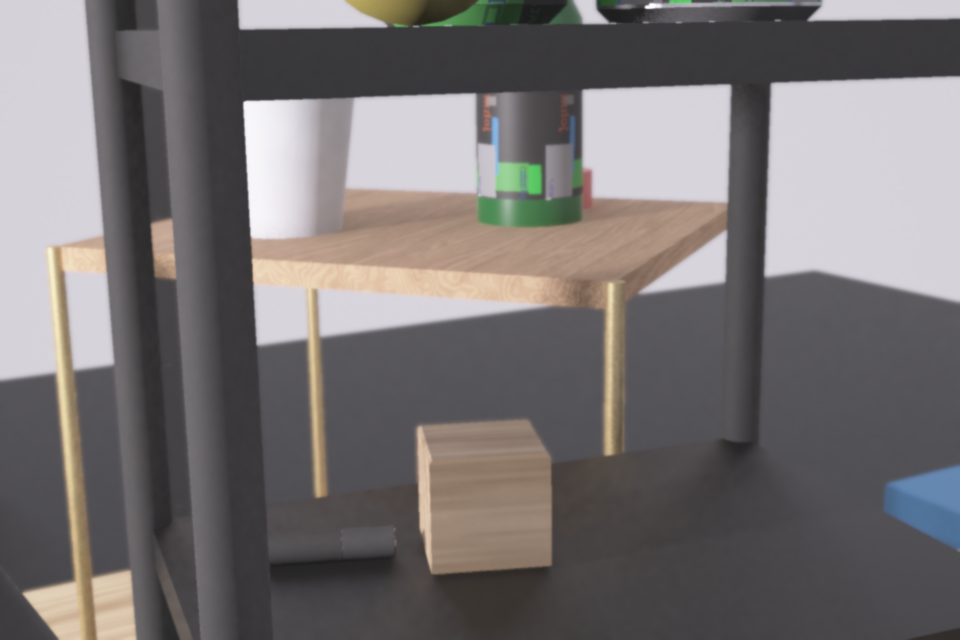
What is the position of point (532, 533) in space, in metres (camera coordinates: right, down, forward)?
(0.017, 0.070, 0.425)

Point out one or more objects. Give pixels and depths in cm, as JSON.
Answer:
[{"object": "block", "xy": [484, 497], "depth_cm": 42.0}]

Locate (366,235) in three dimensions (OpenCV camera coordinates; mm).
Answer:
(-60, -45, 683)

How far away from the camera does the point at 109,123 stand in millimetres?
435

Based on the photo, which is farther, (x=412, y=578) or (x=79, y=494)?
(x=79, y=494)

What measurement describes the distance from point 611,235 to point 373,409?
3664mm

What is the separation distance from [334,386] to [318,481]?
12.006 feet

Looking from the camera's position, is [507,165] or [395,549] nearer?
[395,549]

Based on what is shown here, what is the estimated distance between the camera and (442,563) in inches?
16.64

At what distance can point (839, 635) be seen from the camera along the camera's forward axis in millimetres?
379

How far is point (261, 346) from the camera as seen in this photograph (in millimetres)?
5168

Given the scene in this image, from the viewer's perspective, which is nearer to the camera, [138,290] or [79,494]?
[138,290]

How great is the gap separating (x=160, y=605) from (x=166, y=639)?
0.046ft

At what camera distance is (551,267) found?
23.03 inches

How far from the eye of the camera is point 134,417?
458 millimetres

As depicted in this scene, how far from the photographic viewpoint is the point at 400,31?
0.285 meters

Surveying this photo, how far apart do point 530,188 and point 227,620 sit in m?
0.437

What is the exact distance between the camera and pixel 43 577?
3012mm
